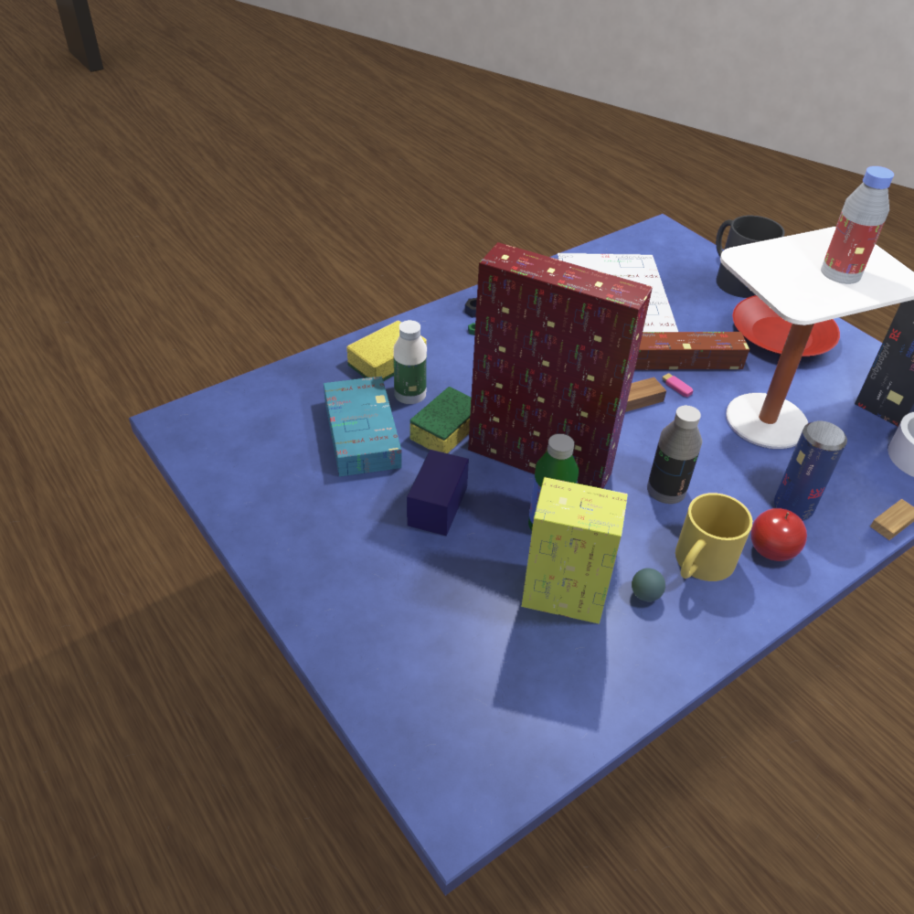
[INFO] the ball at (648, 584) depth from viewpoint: 1033 millimetres
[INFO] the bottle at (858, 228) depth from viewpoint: 1046 millimetres
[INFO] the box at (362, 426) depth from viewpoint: 1211 millimetres
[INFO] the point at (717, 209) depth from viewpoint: 3042 millimetres
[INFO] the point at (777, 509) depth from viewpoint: 1098 millimetres
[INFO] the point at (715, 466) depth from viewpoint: 1230 millimetres
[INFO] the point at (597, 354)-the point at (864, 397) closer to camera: The point at (597, 354)
